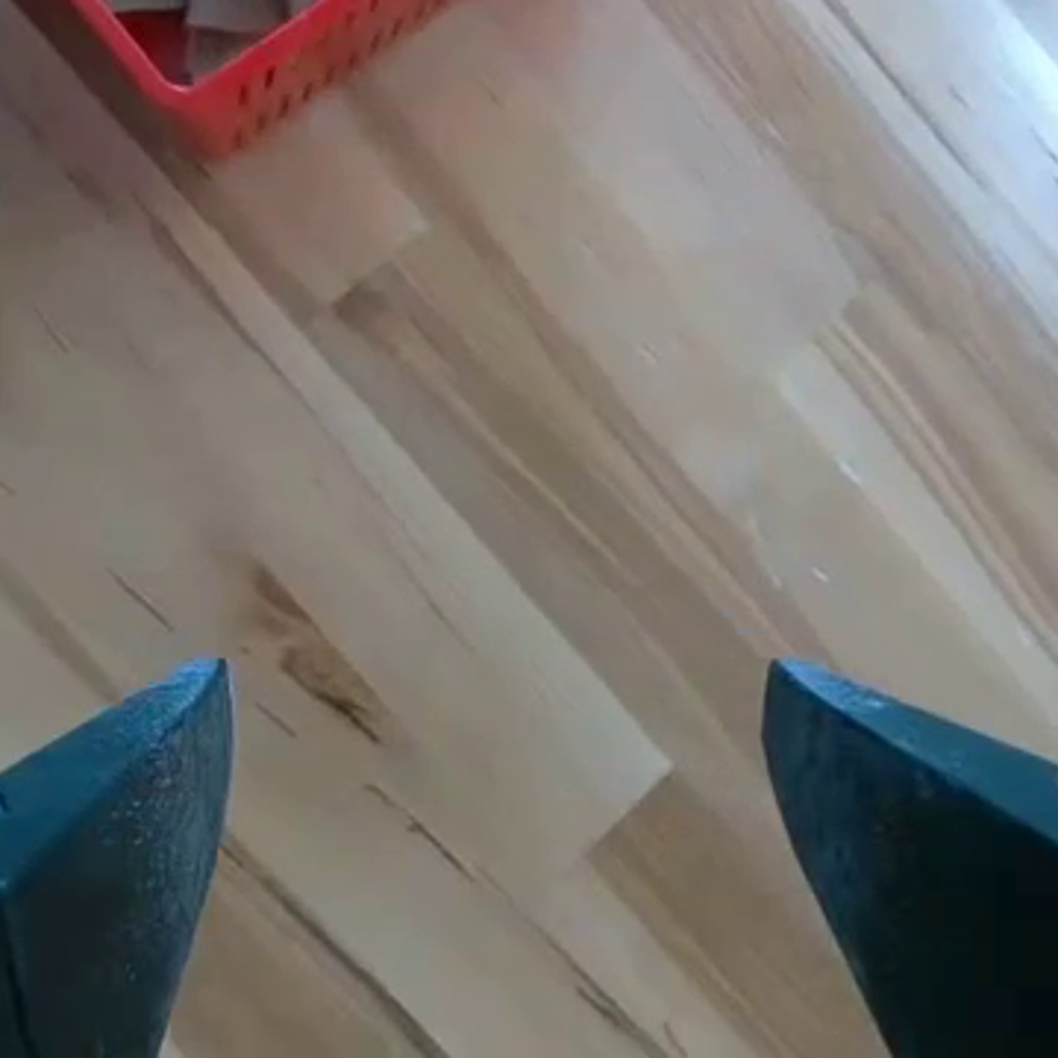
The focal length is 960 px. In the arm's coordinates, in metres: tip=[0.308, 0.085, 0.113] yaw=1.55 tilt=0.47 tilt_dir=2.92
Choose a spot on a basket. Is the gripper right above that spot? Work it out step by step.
Basket: pixel (218, 107)
Where the gripper would land: (413, 659)
Gap right in the picture ~ -0.043 m
Gap up in the picture ~ 0.114 m
Picture right, in the arm's axes = (cos(yaw), sin(yaw)) = (cos(1.55), sin(1.55)) = (0.021, 1.000)
Picture up, in the arm's axes = (-sin(yaw), cos(yaw)) = (-1.000, 0.021)
Move = gap right * picture right + gap up * picture up = -0.043 * (0.021, 1.000) + 0.114 * (-1.000, 0.021) = (-0.115, -0.041) m
Goal = tip + move = (0.308, 0.085) + (-0.115, -0.041) = (0.193, 0.044) m
Distance to move = sqrt((-0.115)**2 + (-0.041)**2) = 0.122 m
Lined up (within 0.02 m)? 0.122 >= 0.02, so no
